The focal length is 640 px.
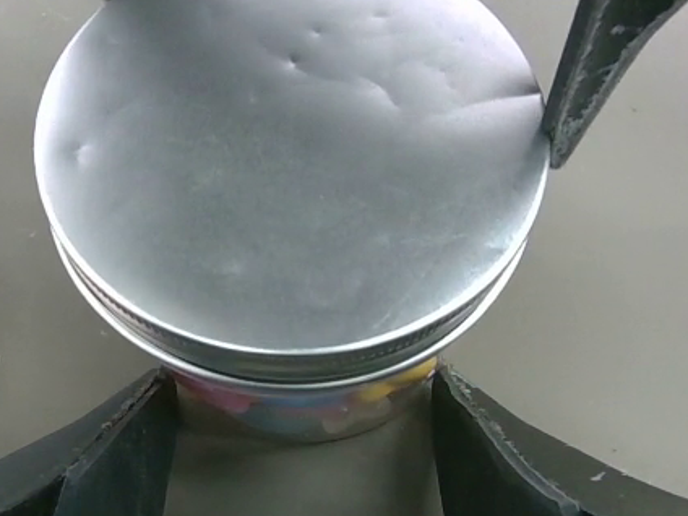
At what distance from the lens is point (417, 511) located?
141 mm

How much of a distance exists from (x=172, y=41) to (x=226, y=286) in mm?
46

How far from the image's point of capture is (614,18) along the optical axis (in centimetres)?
7.9

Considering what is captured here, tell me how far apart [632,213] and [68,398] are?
154mm

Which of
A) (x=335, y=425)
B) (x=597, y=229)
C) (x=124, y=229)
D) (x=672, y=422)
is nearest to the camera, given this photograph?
(x=124, y=229)

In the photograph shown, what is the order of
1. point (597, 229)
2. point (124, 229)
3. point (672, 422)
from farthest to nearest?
1. point (597, 229)
2. point (672, 422)
3. point (124, 229)

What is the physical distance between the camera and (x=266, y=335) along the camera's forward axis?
0.288 ft

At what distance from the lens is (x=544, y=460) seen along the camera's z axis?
0.092 metres

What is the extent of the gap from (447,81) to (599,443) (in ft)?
0.309

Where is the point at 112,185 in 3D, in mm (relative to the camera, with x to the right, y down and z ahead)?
(-35, -11, 96)

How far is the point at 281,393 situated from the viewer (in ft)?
0.323

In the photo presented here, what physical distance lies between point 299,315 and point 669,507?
5.1cm

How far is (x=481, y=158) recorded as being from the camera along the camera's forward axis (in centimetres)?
10.1

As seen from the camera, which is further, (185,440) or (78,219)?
(185,440)

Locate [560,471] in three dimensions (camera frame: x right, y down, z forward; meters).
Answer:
(0.030, 0.029, 0.087)

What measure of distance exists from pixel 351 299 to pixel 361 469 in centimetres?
6.9

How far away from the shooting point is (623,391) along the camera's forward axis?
0.155 meters

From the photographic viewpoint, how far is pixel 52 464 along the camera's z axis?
0.085 meters

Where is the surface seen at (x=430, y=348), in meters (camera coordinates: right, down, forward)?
(0.014, 0.014, 0.102)

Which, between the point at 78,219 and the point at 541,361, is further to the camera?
the point at 541,361

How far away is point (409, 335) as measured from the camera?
9.0 cm

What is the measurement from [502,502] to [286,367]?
3.8 centimetres
